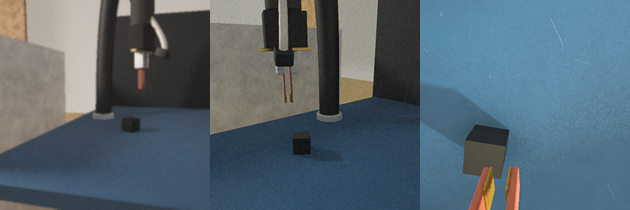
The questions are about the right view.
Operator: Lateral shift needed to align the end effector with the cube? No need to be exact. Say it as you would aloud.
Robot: left: thirty-one millimetres
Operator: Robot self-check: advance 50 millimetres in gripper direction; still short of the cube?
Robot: yes
